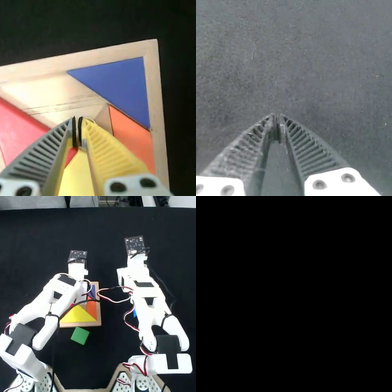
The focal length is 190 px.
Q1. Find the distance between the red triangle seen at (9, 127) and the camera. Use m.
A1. 0.119

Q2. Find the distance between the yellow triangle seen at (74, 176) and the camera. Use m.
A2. 0.133

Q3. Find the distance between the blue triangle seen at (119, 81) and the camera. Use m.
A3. 0.122

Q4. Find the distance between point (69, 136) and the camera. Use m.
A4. 0.111

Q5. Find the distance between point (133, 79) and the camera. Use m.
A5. 0.123

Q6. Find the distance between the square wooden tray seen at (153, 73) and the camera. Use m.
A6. 0.124

